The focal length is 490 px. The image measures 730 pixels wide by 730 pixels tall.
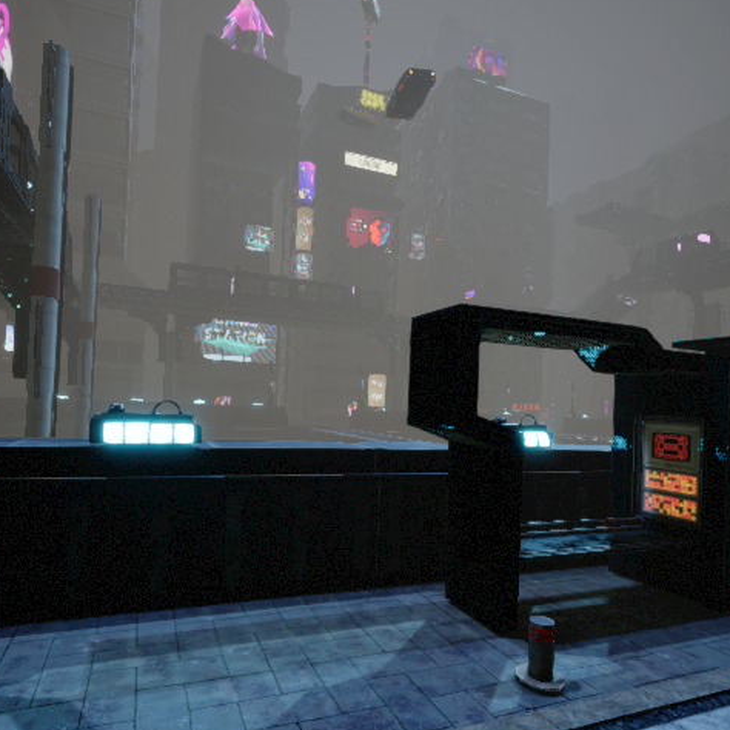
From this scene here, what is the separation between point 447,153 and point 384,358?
102ft

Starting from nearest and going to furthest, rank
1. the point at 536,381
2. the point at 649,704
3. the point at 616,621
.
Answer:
1. the point at 649,704
2. the point at 616,621
3. the point at 536,381

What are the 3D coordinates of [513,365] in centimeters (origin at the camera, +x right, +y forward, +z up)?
(2159, 7491, -35)

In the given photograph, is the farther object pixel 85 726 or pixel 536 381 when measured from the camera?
pixel 536 381

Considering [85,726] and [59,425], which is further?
[59,425]

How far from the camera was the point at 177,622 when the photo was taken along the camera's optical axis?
5435 millimetres

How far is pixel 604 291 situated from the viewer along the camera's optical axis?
6252cm

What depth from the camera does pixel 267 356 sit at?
59099 mm

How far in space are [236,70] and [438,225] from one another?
32.9 metres

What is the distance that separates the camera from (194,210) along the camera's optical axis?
60.7 metres

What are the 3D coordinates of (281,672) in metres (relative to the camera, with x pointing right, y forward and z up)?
(-0.83, 4.59, -3.01)

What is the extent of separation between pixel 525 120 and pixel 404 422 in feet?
174

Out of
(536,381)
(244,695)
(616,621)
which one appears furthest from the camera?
(536,381)

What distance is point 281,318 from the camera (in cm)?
5038

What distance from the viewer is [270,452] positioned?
6588 millimetres

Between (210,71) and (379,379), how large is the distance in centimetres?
4198

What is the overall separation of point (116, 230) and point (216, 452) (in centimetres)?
6091

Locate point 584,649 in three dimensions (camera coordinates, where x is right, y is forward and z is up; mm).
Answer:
(2456, 5589, -3219)

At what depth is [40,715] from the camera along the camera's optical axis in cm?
365

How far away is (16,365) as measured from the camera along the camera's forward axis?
17151 millimetres

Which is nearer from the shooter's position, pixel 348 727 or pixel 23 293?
pixel 348 727

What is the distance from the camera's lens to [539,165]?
79595mm

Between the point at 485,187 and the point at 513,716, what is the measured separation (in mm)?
77316
